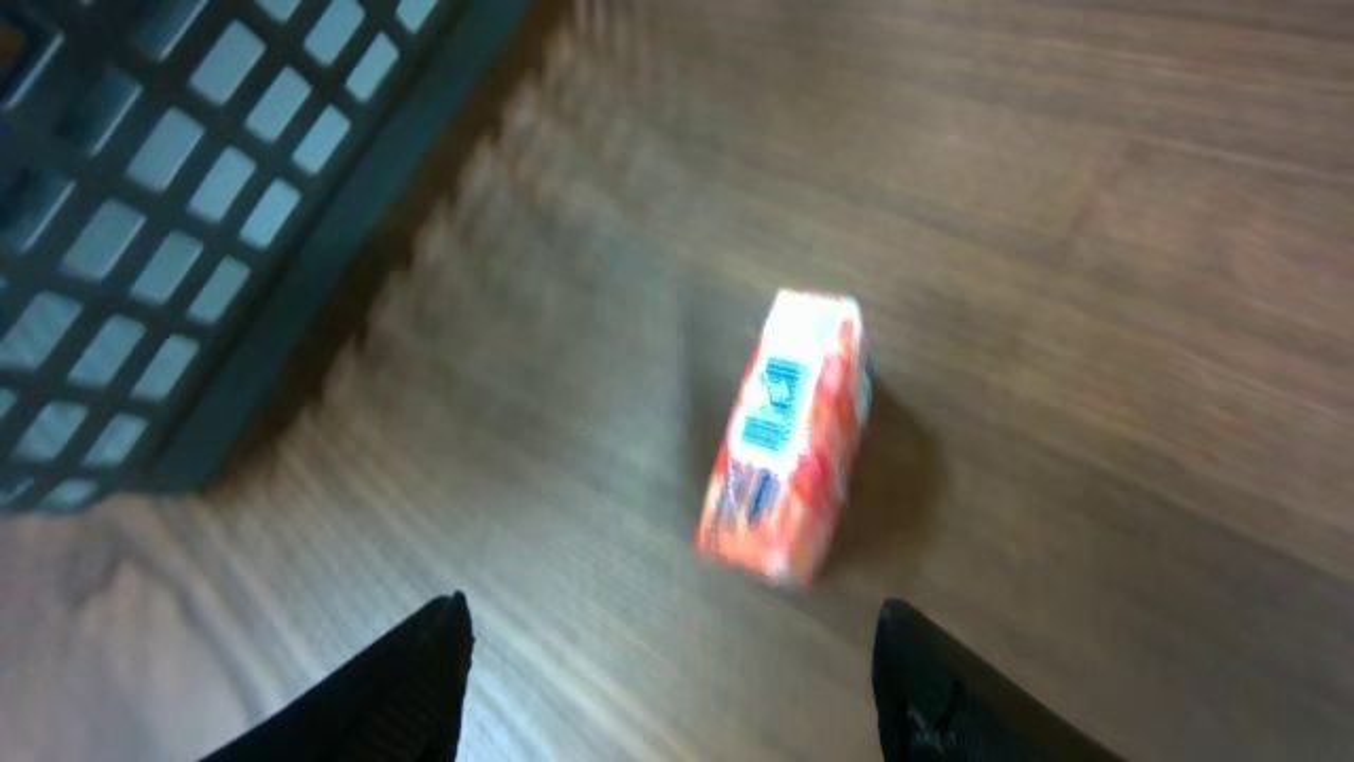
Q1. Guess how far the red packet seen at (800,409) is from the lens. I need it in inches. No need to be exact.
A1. approx. 7 in

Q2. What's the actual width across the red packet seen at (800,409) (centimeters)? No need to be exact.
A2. approx. 3 cm

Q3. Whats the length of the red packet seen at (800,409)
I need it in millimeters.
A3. approx. 73 mm

